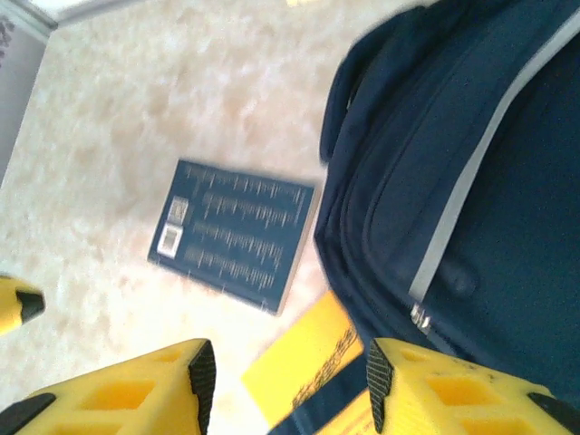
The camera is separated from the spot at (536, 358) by 18.4 cm.
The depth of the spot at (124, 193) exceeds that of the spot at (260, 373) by 16.1 cm.
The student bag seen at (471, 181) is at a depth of 20.0 cm.
